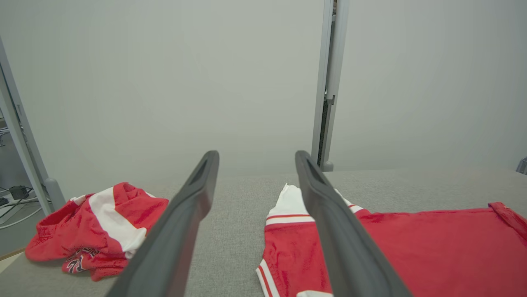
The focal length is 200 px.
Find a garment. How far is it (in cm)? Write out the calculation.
Pixel: (92, 233)
Opposite edges: (77, 272), (113, 186)
Apparent span = sqrt((113 - 77)**2 + (272 - 186)**2) = 93 px
True span ~ 11.5 cm
Depth = focal length * true span / apparent span = 200 * 11.5 / 93 = 24.7 cm
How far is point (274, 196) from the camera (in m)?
0.405
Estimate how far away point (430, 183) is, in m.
0.449
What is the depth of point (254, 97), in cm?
72.6
